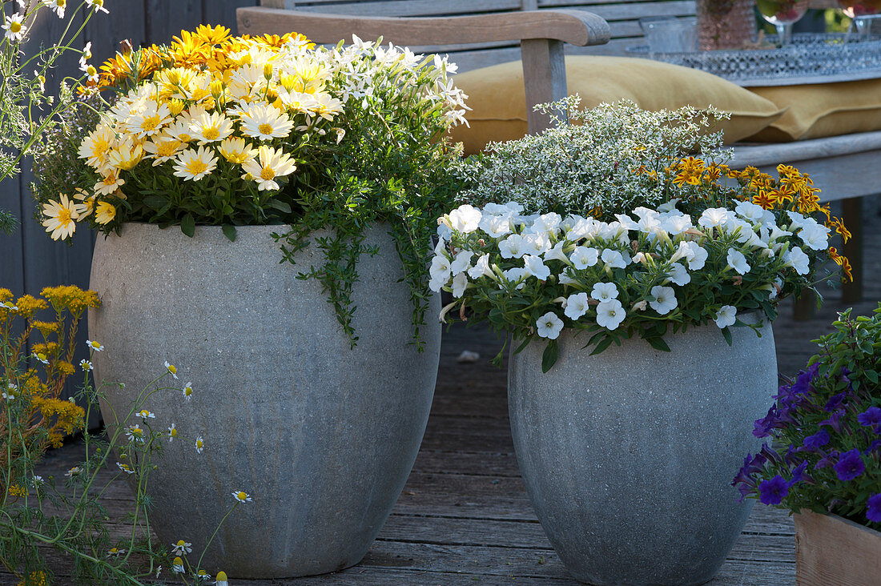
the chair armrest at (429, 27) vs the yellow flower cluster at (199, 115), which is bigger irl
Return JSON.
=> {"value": "chair armrest"}
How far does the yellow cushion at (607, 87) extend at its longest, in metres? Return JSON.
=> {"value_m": 0.48}
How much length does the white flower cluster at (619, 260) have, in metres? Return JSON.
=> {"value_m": 0.45}
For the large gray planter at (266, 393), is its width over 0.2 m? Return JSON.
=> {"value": true}
